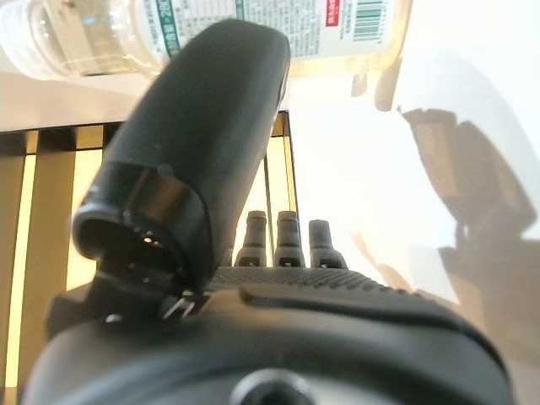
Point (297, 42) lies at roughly 5.1 in from the camera.
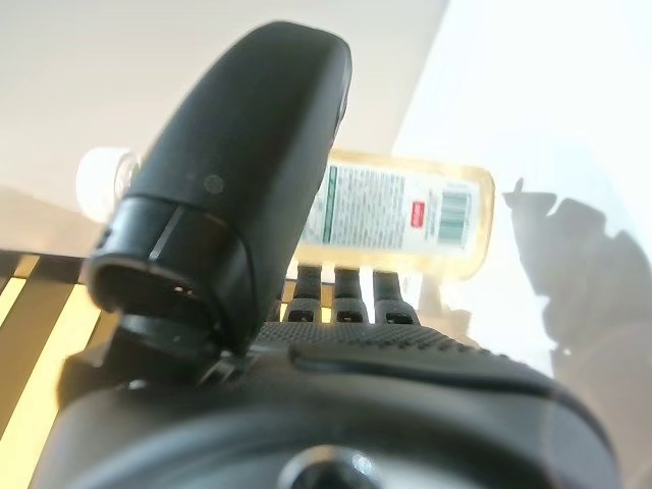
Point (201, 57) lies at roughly 11.0 in from the camera.
